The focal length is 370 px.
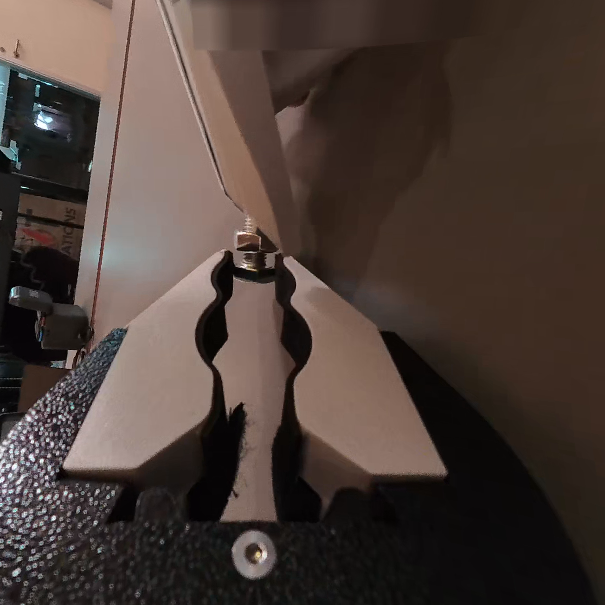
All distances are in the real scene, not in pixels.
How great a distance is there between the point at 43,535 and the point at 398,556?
50 mm

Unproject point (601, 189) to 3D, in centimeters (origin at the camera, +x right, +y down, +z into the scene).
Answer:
(5.8, -2.3, 8.3)

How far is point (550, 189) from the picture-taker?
0.09 metres

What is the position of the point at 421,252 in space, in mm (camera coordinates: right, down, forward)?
(32, -15, 111)

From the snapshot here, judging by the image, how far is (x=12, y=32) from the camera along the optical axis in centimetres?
291.9

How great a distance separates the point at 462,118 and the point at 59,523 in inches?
4.94

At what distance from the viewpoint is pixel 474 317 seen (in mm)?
99

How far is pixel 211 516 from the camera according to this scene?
16.7 cm

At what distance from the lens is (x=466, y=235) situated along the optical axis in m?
0.10

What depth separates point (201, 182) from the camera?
231mm

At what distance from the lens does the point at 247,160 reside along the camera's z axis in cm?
9.2

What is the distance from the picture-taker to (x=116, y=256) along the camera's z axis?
38.1cm

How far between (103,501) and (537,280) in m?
0.10

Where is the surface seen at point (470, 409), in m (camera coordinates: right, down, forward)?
(0.032, 0.021, 0.081)

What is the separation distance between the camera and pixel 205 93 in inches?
3.32

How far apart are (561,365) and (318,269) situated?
0.08m

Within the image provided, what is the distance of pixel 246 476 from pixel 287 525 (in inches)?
4.70
